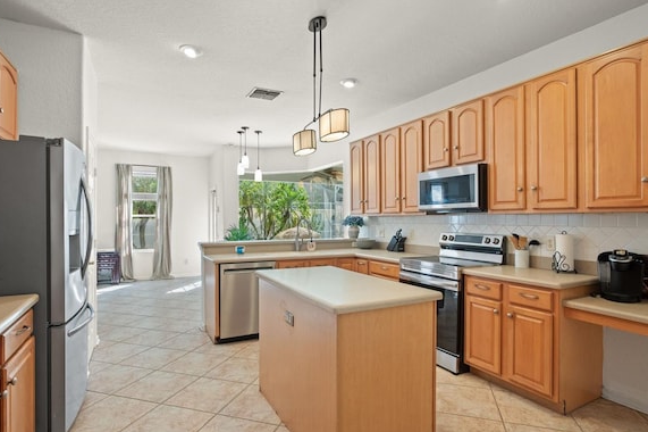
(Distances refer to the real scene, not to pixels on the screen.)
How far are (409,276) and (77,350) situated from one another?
262 centimetres

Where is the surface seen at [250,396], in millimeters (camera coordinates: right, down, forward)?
(-528, 1291, 2659)

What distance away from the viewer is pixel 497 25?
8.78 ft

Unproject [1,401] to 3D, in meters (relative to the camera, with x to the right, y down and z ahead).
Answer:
(-1.33, 0.77, 1.55)

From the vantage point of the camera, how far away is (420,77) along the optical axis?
370cm

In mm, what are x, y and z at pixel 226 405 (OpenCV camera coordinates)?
(-666, 1291, 2535)

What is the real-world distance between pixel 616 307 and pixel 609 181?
0.79 metres

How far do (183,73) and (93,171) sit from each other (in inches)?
49.1

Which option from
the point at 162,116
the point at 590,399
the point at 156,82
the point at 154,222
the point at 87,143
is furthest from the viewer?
the point at 154,222

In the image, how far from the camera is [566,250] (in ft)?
9.00

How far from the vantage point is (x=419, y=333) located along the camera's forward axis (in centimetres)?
187

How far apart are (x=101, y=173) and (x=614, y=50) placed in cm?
811

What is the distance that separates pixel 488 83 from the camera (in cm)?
348

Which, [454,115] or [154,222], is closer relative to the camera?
[454,115]

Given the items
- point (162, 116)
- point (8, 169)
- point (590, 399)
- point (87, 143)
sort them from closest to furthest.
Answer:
point (8, 169) < point (590, 399) < point (87, 143) < point (162, 116)

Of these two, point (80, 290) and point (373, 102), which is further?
point (373, 102)

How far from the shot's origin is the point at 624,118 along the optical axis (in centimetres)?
229

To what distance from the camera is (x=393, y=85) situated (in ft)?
12.9

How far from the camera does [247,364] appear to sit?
128 inches

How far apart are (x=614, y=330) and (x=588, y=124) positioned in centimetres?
144

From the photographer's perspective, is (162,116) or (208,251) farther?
(162,116)

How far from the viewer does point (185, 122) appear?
17.9 ft

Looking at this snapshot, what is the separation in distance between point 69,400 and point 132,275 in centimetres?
606
